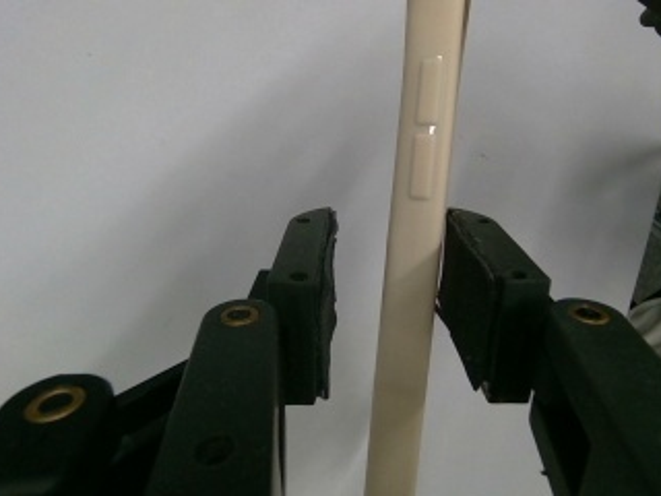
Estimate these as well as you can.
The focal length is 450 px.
In camera coordinates, the spot at pixel (269,166) has a depth of 236 millimeters.
The camera depth at the spot at pixel (331,151) is 249 millimeters.
The estimated depth of the spot at pixel (186,228) from the camera is 213 millimeters.
In camera coordinates, the spot at pixel (548,430) has a depth of 68 millimeters.
